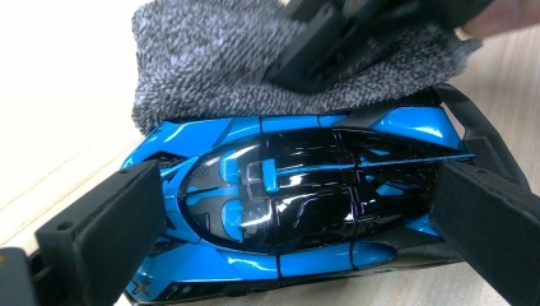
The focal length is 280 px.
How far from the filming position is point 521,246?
0.198 ft

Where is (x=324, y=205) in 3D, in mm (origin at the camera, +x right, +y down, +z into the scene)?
(17, 16, 85)

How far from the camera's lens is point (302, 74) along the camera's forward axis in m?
0.109

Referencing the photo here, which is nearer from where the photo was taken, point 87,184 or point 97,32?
point 87,184

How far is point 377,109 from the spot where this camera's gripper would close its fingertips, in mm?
42

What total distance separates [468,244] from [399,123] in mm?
51

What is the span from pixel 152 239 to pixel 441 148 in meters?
0.104

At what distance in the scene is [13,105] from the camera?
5.47 inches

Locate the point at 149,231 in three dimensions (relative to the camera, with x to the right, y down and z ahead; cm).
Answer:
(-3.2, 2.1, 7.4)

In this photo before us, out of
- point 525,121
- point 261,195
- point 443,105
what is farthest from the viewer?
point 525,121

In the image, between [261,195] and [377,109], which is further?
[377,109]

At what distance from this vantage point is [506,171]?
0.096 m

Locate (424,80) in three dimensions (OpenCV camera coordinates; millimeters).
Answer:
(62, -29, 109)

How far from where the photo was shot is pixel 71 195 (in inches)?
4.62

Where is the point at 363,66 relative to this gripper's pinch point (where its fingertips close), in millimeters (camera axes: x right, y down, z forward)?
(28, -42, 1)

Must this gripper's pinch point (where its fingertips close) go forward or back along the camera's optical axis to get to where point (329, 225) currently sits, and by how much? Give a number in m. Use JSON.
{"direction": "back", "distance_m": 0.028}

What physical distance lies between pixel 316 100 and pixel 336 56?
0.019 m

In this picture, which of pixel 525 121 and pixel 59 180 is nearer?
pixel 59 180

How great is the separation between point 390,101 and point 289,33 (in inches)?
1.95

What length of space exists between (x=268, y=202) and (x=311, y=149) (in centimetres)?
2.3

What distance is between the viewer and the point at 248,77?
0.363ft

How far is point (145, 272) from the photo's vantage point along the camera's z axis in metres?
0.077

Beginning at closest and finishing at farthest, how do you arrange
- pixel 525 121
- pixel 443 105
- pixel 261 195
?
1. pixel 261 195
2. pixel 443 105
3. pixel 525 121

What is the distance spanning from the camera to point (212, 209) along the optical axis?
91 mm

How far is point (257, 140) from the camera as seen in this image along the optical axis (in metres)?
0.102

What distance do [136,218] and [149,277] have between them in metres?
0.021

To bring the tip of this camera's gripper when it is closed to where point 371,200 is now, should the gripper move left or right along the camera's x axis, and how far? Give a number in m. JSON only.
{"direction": "right", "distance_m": 0.022}
